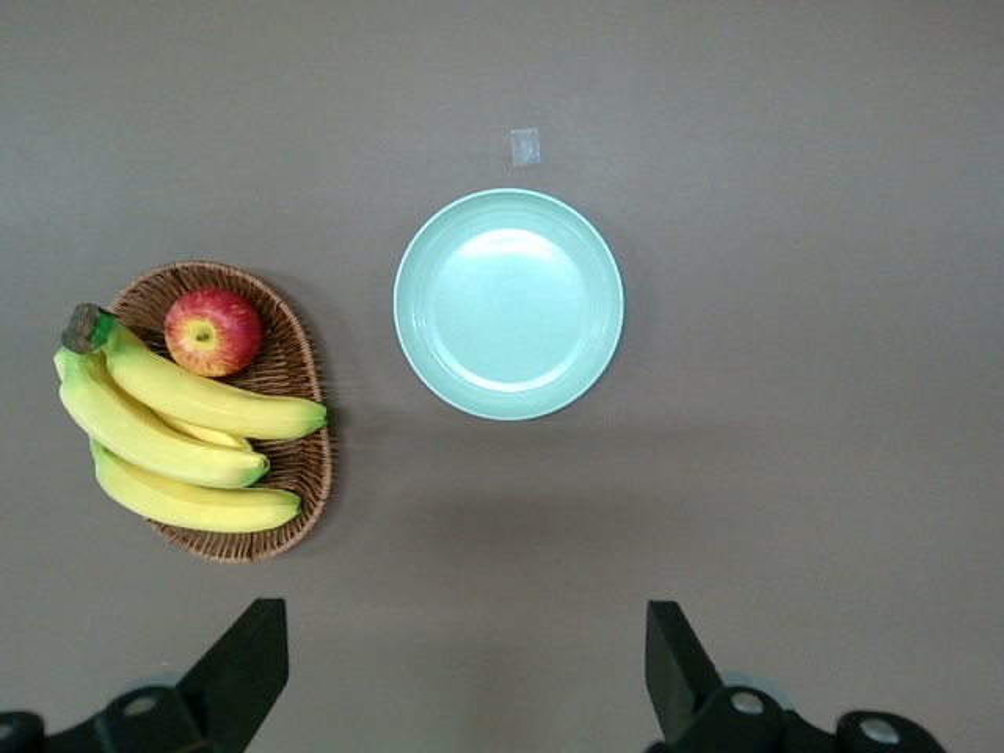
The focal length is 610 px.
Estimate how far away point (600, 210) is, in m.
0.53
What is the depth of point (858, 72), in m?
0.50
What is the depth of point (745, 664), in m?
0.58
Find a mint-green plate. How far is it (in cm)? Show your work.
Position in the image: (507, 289)
Edge pixels: (509, 189), (509, 419)
Span in the image = 419 - 189 = 230 px
Actual span ≈ 19.7 cm
Distance = focal length × actual span / span in the image = 610 × 19.7 / 230 = 52.2 cm
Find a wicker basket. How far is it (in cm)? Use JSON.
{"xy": [284, 369], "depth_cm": 56.1}
